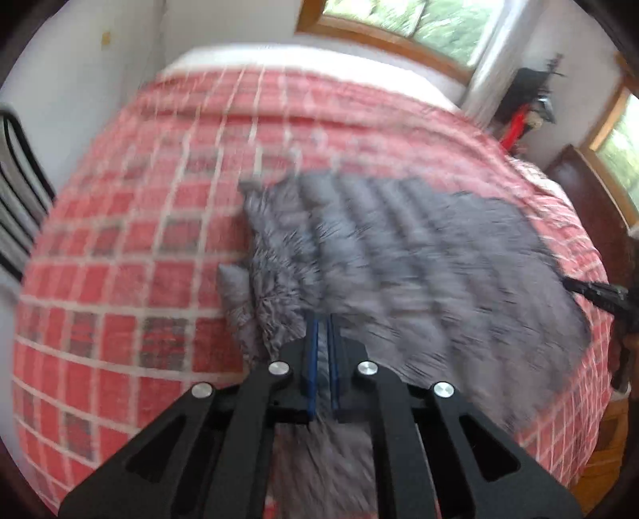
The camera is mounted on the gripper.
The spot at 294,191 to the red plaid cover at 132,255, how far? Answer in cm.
17.3 cm.
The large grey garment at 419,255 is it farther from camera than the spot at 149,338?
Yes.
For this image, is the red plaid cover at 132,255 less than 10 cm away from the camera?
No.
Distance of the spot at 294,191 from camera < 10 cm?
No.
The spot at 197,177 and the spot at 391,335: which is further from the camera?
The spot at 197,177.
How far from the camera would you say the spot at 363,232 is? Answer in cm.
20.7 cm.
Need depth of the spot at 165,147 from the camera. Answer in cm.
25.8 cm.
